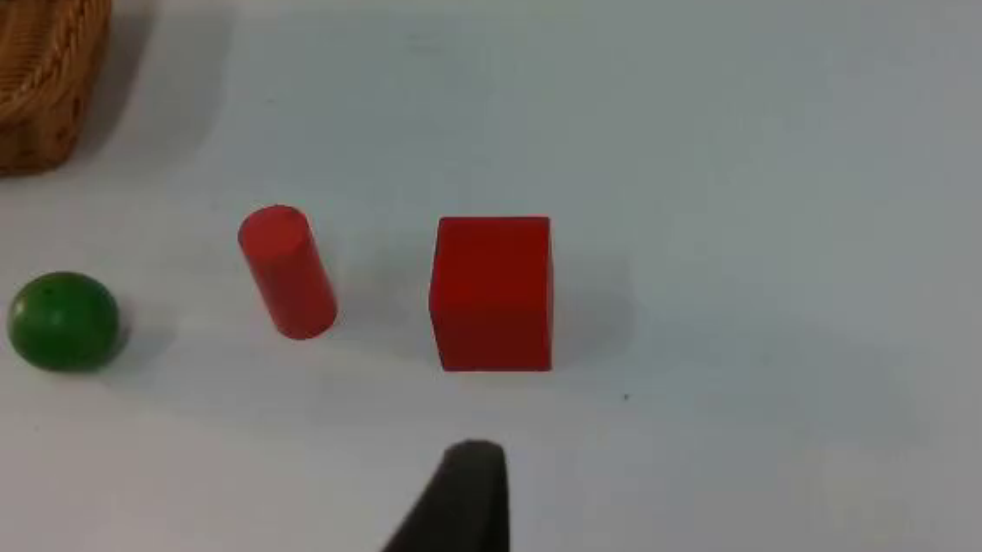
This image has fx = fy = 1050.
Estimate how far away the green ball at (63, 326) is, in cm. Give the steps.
Real size: about 4.0 cm
Endpoints: (63, 273), (63, 370)
Apparent size = 370 - 273 = 97 px
Depth = focal length * real size / apparent size = 1050 * 4.0 / 97 = 43.3 cm
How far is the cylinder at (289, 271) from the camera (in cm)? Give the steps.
Real size: about 2.6 cm
Endpoints: (257, 283), (319, 261)
Apparent size = sqrt((319 - 257)^2 + (283 - 261)^2) = 66 px
Depth = focal length * real size / apparent size = 1050 * 2.6 / 66 = 41.4 cm
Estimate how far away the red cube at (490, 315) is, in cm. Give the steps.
Real size: about 6.6 cm
Endpoints: (490, 217), (490, 370)
Apparent size = 370 - 217 = 153 px
Depth = focal length * real size / apparent size = 1050 * 6.6 / 153 = 45.3 cm
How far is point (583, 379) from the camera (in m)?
0.450
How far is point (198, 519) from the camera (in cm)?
41.7
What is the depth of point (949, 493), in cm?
40.9
